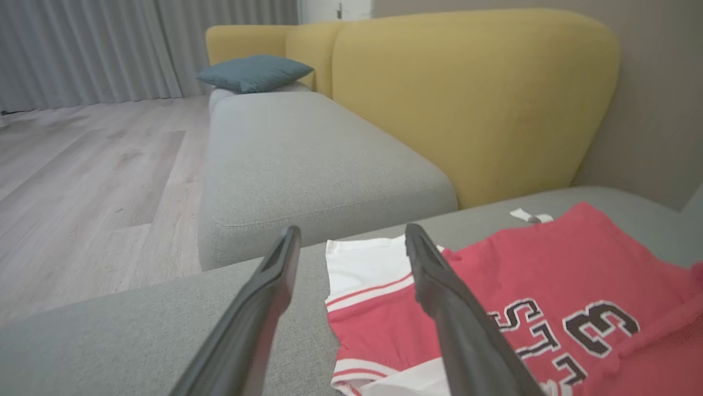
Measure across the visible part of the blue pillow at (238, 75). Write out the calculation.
Physical size ≈ 65.1 cm
Edge pixels: (198, 79), (313, 69)
Size in the image = √((313 − 198)² + (79 − 69)²) = 115 px
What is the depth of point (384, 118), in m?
0.958
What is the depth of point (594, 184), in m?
0.663
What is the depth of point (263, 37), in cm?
225.5
